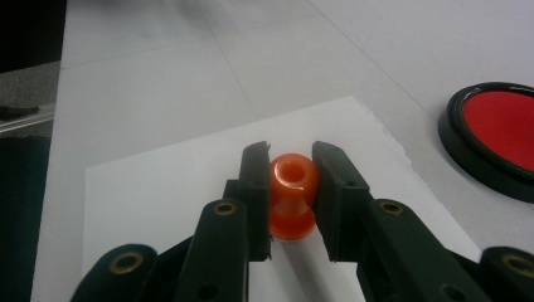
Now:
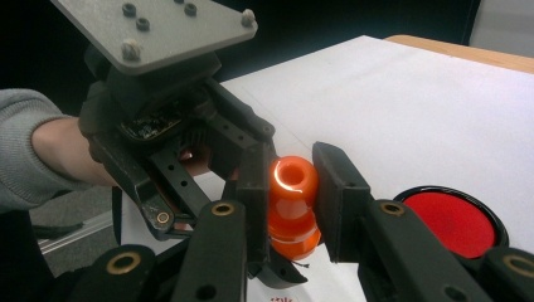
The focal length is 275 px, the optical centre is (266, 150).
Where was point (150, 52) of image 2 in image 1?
out of view
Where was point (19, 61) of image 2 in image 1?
out of view
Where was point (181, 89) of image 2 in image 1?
out of view
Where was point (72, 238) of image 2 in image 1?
[26, 122]
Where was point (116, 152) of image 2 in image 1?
out of view
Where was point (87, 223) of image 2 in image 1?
[44, 108]
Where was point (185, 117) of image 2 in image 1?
out of view
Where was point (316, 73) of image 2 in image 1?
out of view
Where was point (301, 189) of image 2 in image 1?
moved
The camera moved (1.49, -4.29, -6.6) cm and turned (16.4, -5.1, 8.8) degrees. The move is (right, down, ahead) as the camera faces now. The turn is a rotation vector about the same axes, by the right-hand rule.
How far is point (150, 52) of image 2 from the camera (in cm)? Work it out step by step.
Same point in image 1: out of view, so can't triangulate
Depth ≈ 9.4 cm
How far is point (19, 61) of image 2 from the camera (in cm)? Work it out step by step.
Same point in image 1: out of view, so can't triangulate
Depth ≈ 50.1 cm
